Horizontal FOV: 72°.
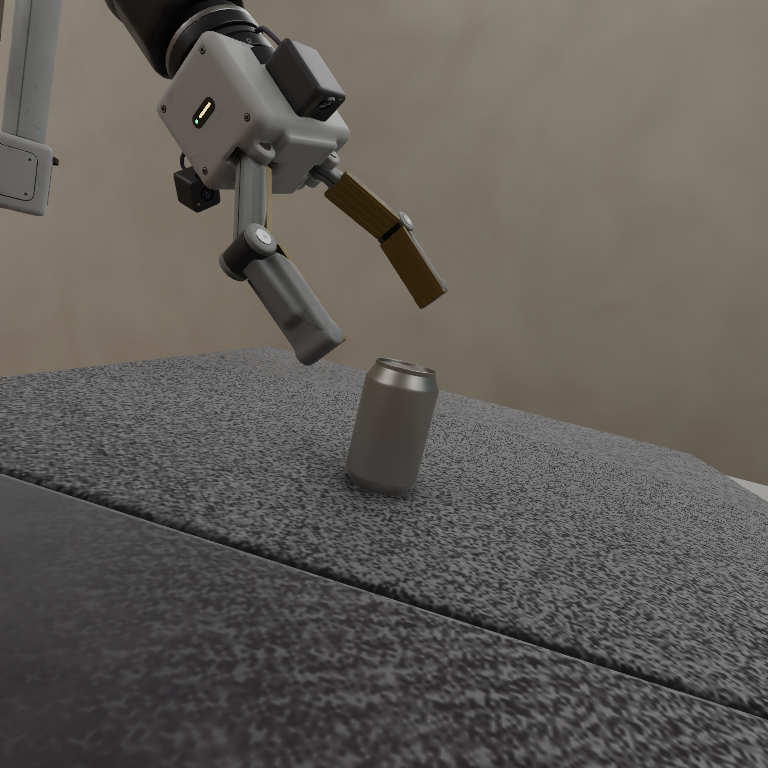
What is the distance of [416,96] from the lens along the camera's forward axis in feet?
6.018

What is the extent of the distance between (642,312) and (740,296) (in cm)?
30.2

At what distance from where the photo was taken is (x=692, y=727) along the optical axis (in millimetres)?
244

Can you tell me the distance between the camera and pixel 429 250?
1888 mm

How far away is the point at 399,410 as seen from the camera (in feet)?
1.423

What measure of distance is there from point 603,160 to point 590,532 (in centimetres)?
164.0

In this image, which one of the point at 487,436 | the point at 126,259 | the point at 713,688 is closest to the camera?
the point at 713,688

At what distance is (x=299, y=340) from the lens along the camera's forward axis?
262 mm

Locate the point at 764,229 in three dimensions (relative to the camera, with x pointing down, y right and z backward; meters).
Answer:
(-0.498, 1.226, -1.691)

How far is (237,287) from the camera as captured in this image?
203.5cm

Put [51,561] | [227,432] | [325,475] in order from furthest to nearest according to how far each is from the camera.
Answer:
1. [227,432]
2. [325,475]
3. [51,561]

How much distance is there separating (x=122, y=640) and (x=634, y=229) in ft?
6.284

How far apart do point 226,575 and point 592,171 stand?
1.866 meters

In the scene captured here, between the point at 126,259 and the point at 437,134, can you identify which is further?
the point at 126,259

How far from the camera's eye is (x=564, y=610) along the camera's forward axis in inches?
13.02

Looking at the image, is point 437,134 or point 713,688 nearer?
point 713,688

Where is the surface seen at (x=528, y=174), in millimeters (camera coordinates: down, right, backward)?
(-718, 495, -1799)

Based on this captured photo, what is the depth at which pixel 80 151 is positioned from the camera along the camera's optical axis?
2087 millimetres

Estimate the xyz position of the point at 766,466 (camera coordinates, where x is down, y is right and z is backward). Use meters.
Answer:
(0.279, 1.292, -1.772)

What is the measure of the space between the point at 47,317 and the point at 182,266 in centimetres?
65.9

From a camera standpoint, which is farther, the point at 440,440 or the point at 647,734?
the point at 440,440

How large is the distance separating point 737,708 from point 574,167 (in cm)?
180.3

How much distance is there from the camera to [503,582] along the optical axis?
1.143 feet
